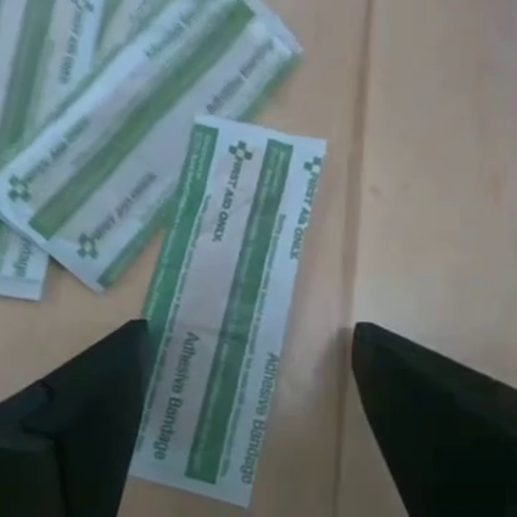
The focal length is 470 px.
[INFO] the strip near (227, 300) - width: 0.03 m
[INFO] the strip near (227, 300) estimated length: 0.09 m
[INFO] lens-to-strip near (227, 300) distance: 0.11 m
